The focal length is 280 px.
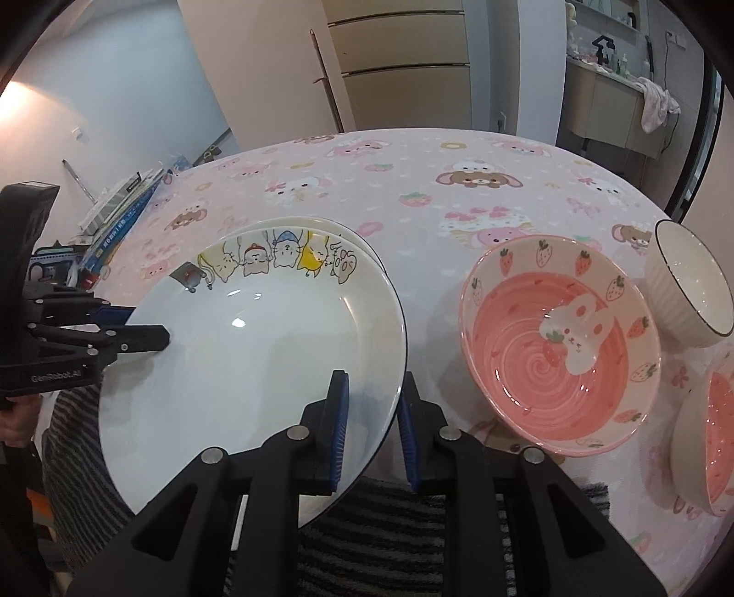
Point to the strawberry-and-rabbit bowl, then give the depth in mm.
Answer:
(560, 349), 148 mm

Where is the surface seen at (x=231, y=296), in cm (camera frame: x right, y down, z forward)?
(-10.3, -0.8, 20.0)

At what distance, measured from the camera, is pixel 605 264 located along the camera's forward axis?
0.121 metres

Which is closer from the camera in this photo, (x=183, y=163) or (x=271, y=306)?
(x=271, y=306)

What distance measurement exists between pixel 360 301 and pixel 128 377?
0.185 metres

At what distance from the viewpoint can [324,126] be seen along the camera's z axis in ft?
4.379

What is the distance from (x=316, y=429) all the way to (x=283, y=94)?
172.7 centimetres

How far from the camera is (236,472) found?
0.064 m

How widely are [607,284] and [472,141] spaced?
30.0cm

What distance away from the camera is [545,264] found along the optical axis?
0.478 feet

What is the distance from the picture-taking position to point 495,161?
0.291 m

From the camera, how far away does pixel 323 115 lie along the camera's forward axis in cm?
126.9

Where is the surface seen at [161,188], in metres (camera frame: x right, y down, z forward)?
(-0.448, -0.260, 0.457)

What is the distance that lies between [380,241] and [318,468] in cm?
20.1

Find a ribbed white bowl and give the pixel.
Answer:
(688,285)

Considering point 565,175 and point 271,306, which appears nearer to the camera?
point 271,306

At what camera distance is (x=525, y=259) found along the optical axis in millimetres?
146

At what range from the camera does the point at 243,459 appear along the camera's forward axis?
69 millimetres
